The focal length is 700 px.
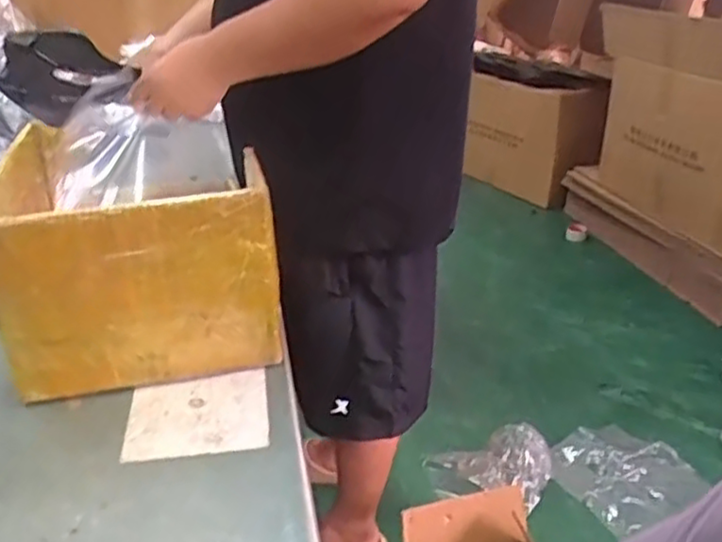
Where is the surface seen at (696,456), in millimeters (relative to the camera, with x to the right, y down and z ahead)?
(859, 474, 1791)

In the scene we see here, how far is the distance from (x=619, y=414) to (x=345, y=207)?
4.485ft

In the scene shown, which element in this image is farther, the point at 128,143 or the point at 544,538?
the point at 544,538

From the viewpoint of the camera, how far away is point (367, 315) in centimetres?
112.5

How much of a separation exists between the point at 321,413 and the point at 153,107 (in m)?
0.575

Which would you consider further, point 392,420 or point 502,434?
point 502,434

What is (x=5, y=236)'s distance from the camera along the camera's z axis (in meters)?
0.684

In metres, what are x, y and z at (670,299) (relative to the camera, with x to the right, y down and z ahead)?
(1.096, 0.102, 2.479)

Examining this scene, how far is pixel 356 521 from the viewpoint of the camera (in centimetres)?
145.2

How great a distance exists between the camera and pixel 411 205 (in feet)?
3.334

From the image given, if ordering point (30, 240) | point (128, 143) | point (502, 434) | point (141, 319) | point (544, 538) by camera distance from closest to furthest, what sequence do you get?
1. point (30, 240)
2. point (141, 319)
3. point (128, 143)
4. point (544, 538)
5. point (502, 434)

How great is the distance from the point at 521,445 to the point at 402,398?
2.160 feet

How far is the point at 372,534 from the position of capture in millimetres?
1494

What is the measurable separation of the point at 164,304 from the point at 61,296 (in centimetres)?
10.4

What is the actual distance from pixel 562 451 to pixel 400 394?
2.741 ft

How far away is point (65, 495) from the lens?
0.649m

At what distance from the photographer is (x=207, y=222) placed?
73.1cm

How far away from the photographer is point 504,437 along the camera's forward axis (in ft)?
5.736

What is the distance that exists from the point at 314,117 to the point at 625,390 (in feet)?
5.259

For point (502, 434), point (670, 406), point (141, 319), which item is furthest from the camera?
point (670, 406)

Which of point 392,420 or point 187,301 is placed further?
point 392,420

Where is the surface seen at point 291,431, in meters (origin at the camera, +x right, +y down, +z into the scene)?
(-0.073, 0.169, 0.732)

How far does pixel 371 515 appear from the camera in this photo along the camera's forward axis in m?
1.414
